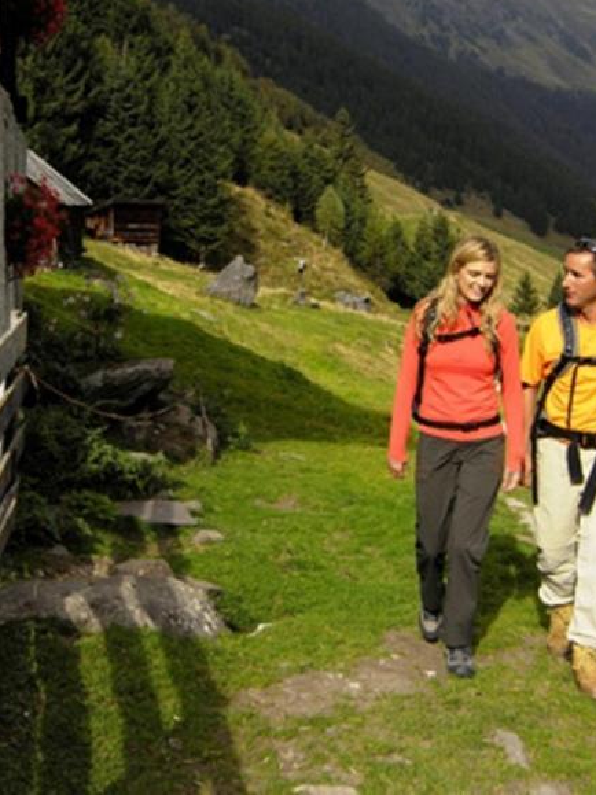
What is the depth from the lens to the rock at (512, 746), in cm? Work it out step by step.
Edges: (497, 729), (528, 767)
True size across the line of sight ≈ 26.8 cm
Apparent size = sqrt((528 - 497)^2 + (767 - 729)^2) = 49 px
Focal length ≈ 910 px
Distance = focal length * true size / apparent size = 910 * 26.8 / 49 = 497.7 cm
